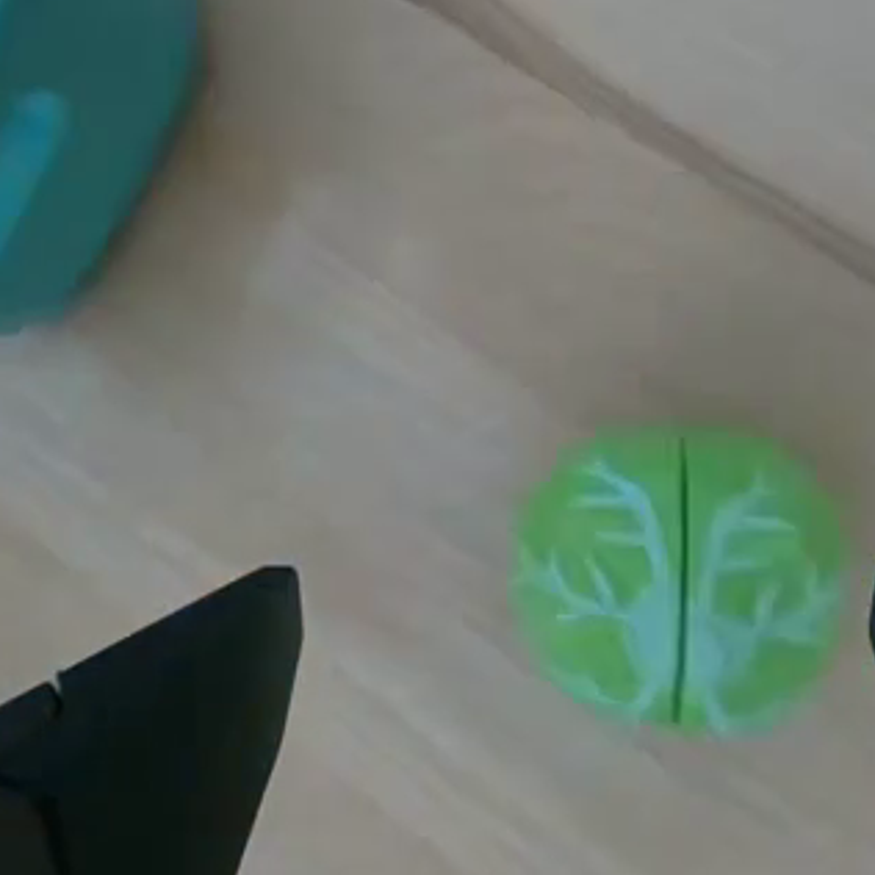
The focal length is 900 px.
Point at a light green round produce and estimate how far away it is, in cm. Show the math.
Location: (682, 544)
Opposite edges: (520, 564), (839, 594)
Span in pixels = √((839 − 520)² + (594 − 564)²) = 320 px
Physical span ≈ 4.4 cm
Depth = focal length × physical span / span in pixels = 900 × 4.4 / 320 = 12.4 cm
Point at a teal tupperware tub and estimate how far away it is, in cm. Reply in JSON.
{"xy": [12, 76], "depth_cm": 12.7}
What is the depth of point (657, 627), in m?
0.118
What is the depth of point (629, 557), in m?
0.119
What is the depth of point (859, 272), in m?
0.141
